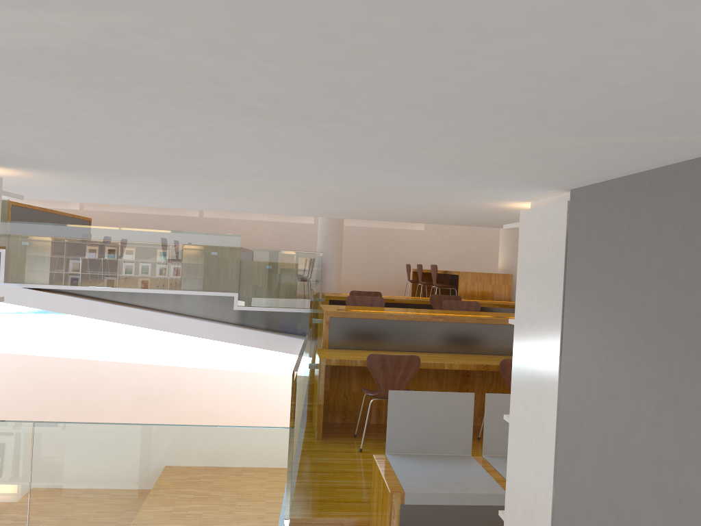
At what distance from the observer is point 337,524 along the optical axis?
3132 mm

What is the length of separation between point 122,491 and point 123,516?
121 millimetres

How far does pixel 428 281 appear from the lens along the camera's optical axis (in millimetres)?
11555

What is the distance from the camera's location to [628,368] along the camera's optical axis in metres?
1.35

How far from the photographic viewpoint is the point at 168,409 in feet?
37.9

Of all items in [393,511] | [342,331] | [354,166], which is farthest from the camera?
[342,331]

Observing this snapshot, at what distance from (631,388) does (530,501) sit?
67 centimetres

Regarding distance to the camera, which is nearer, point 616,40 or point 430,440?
point 616,40

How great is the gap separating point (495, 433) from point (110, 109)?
2.74 m

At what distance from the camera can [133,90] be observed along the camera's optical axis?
0.89 meters

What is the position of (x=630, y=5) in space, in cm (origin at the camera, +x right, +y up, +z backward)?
(24, 22, -53)

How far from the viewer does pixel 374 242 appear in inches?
471

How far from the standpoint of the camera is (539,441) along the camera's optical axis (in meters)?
1.79

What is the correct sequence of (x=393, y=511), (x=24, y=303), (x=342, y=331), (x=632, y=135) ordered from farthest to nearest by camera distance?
(x=24, y=303) → (x=342, y=331) → (x=393, y=511) → (x=632, y=135)

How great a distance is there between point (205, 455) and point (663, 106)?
2.66 metres

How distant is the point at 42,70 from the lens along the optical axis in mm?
816

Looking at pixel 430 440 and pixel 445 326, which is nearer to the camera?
pixel 430 440

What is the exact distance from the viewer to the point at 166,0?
569 mm

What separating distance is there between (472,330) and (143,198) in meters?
3.32

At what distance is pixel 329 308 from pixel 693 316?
4.27m

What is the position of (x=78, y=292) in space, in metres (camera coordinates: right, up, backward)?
(-3.52, -0.38, -7.84)

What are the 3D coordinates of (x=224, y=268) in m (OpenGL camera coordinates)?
(-1.65, -0.07, -7.96)

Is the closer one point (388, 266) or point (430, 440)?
point (430, 440)
